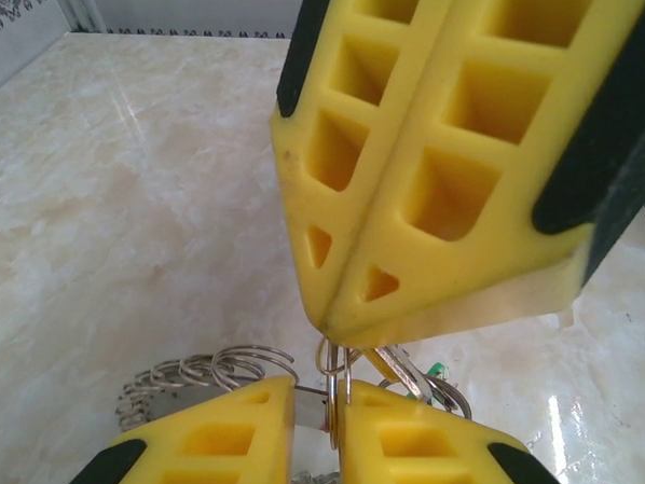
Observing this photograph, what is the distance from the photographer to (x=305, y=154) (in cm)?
6.8

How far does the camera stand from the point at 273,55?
0.529 m

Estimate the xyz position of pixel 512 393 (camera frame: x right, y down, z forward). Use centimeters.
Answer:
(11.0, 8.8, 24.6)

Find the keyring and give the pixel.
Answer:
(196, 373)

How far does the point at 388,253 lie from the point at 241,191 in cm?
32.8

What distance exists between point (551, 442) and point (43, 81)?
2.126 feet

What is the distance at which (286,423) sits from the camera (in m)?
0.077

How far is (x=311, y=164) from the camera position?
0.227ft

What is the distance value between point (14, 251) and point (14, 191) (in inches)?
3.29

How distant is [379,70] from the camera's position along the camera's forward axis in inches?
2.56

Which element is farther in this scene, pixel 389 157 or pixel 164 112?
pixel 164 112

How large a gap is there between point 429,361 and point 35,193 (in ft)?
1.245

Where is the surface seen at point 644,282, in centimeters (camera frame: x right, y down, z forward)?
(21.7, 2.8, 28.8)

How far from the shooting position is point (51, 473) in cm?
23.3

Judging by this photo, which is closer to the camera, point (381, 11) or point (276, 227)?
point (381, 11)

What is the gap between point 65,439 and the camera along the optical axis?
0.803ft

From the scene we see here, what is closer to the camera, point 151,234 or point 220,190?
point 151,234

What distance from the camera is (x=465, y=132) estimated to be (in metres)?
0.052
